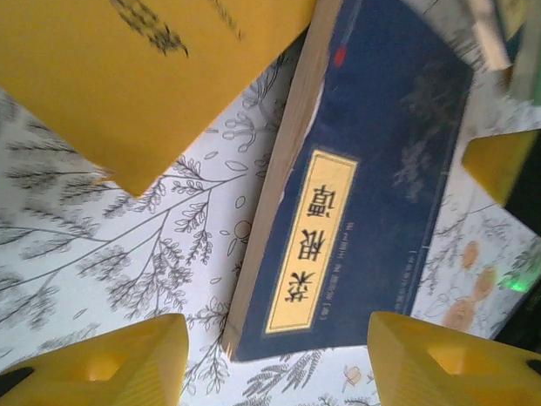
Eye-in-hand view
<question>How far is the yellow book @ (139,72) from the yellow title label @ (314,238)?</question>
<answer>10.4 centimeters</answer>
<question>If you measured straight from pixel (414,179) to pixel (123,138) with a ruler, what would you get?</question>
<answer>15.9 centimeters</answer>
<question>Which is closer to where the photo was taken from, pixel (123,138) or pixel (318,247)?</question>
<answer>pixel (123,138)</answer>
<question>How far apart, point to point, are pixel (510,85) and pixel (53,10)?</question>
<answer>26.8 centimeters</answer>
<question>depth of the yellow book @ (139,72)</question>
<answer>11.8 centimeters</answer>
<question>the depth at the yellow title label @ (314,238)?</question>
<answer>16.8 centimeters</answer>
